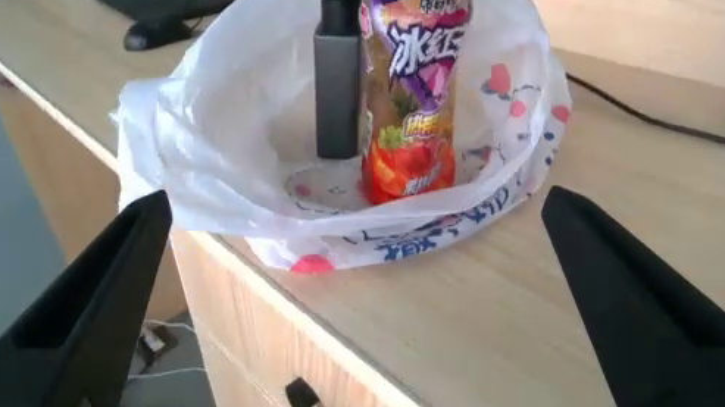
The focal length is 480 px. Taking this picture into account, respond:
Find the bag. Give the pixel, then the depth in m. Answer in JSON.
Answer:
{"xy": [209, 122], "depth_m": 0.335}

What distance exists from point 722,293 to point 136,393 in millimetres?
1343

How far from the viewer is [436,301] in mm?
305

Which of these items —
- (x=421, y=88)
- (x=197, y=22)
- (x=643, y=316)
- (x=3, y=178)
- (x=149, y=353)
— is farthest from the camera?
(x=3, y=178)

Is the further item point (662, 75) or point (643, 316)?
point (662, 75)

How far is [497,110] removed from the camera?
1.107 ft

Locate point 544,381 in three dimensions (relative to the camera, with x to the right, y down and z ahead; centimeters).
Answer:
(9.9, 9.8, 26.3)

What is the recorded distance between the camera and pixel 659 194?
0.399 m

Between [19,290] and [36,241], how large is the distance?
0.792 ft

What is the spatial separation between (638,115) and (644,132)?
1.9cm

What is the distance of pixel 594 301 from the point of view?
0.104m

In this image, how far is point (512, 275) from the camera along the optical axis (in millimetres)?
325

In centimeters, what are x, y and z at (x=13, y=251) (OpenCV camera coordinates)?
(-128.4, 17.8, 163.3)

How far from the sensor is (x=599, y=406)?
0.831 feet

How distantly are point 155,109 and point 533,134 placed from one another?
253 millimetres

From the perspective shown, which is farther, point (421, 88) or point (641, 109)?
point (641, 109)

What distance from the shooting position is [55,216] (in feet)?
3.205

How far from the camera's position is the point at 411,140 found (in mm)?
307
